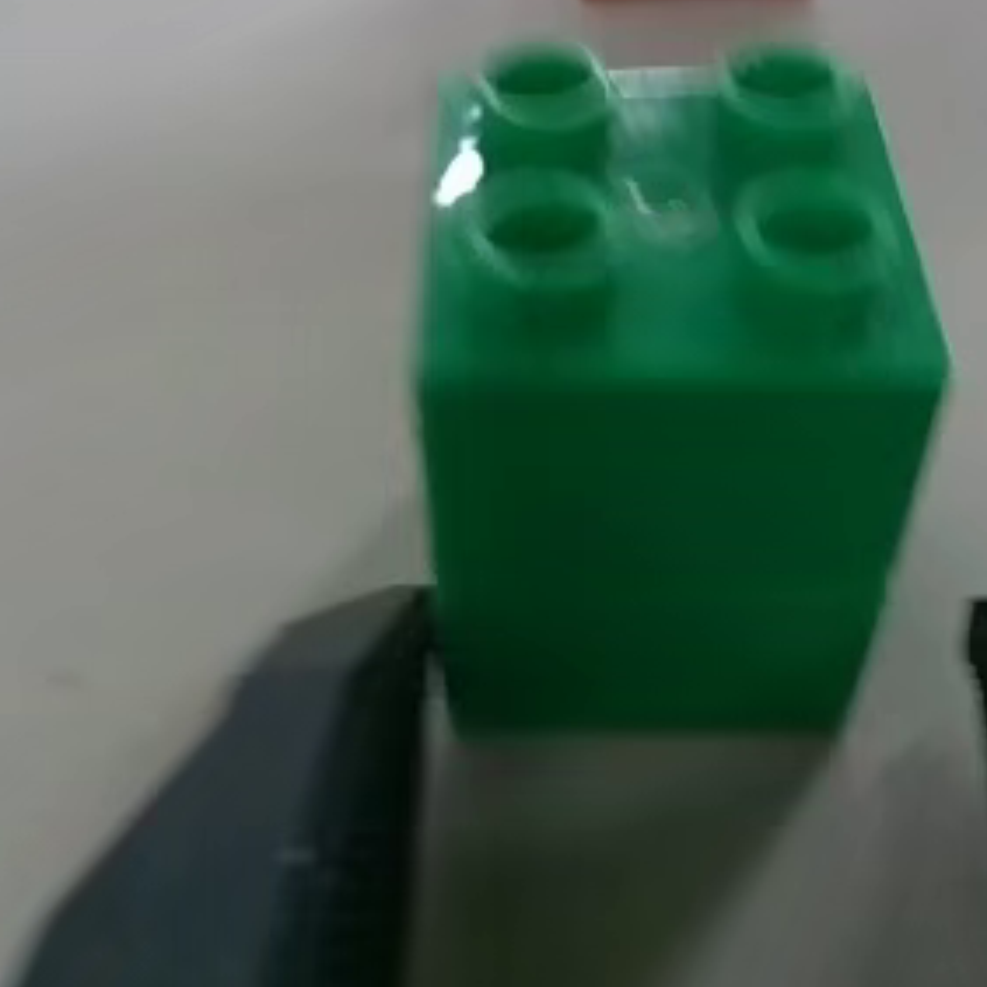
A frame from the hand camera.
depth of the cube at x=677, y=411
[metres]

Somewhere near 0.082 metres.

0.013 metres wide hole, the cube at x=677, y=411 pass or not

no

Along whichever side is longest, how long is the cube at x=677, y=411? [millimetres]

49 millimetres or so.

